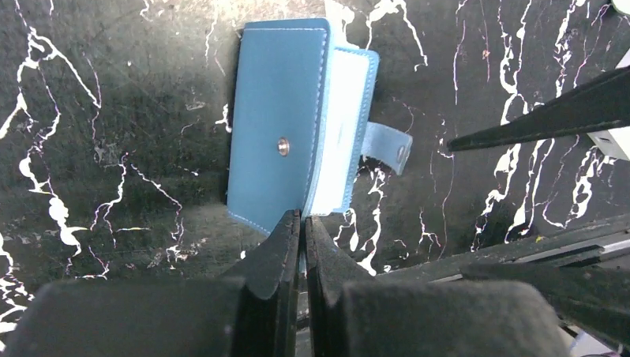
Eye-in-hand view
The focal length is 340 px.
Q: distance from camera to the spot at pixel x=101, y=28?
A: 15.9 cm
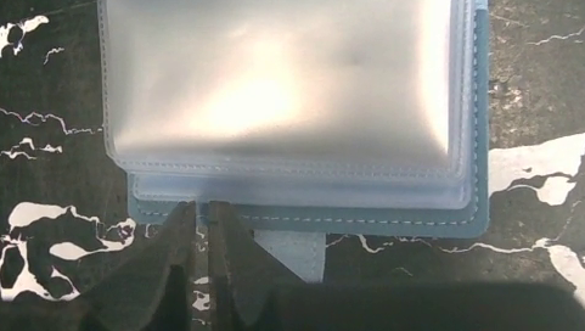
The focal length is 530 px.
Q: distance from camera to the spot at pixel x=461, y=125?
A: 14.1 cm
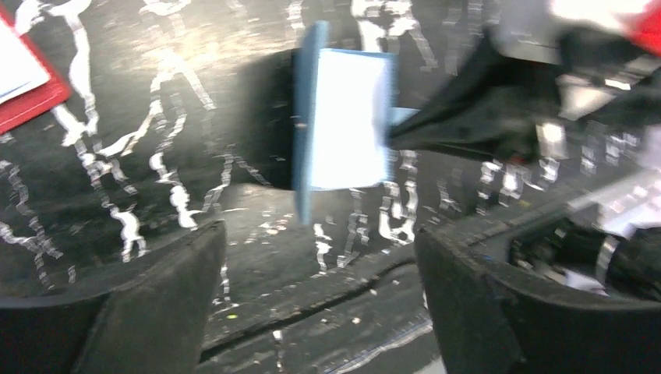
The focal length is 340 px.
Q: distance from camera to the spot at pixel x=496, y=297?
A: 8.1 cm
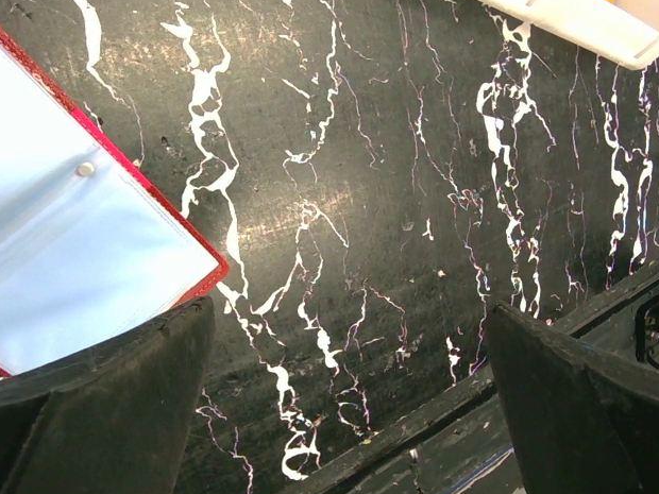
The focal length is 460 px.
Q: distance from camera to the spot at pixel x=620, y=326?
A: 45.3 cm
